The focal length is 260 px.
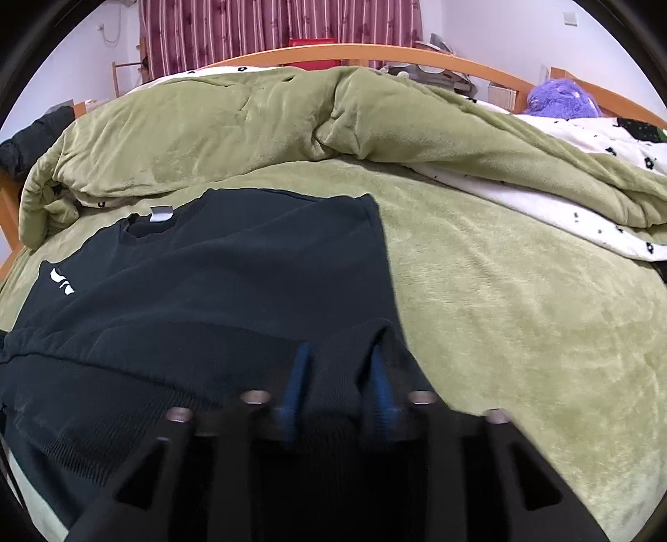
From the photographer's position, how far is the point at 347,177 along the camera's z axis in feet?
1.072

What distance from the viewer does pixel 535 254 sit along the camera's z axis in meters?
0.210

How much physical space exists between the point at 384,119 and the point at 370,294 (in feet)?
0.900

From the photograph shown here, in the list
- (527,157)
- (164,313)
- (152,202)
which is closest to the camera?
(164,313)

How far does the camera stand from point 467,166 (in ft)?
0.918

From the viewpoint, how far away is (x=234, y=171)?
35.4 centimetres

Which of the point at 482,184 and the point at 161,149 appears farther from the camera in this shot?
the point at 161,149

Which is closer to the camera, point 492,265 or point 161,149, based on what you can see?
point 492,265

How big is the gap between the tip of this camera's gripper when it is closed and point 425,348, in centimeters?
5.7

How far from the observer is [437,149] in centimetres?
28.2

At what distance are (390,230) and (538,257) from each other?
6.40 inches

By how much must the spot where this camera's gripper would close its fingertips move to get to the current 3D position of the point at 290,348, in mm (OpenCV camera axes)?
(-26, -3, 2)

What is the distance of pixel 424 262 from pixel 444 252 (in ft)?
0.083

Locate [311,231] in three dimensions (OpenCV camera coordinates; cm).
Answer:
(-2.2, -4.3, 20.3)

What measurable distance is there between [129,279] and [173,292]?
0.058 m

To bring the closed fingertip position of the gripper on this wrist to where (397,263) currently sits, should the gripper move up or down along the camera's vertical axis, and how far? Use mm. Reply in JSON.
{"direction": "up", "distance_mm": 54}

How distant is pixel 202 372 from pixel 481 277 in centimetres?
21.1

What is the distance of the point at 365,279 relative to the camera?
173 millimetres

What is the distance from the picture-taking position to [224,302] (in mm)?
160

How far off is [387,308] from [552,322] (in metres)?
0.143

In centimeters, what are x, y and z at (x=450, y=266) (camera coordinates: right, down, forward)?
(9.3, -1.5, 20.1)

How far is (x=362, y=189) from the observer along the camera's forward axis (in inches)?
11.93

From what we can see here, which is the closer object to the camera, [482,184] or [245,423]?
[245,423]

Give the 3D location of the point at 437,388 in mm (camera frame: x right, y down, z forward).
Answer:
(56, 60, 131)

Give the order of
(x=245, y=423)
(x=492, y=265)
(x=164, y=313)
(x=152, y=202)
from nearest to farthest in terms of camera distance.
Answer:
1. (x=245, y=423)
2. (x=164, y=313)
3. (x=492, y=265)
4. (x=152, y=202)

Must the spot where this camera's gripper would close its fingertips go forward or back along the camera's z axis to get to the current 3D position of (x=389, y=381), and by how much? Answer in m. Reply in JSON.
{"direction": "back", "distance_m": 0.038}

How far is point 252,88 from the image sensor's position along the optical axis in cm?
41.3
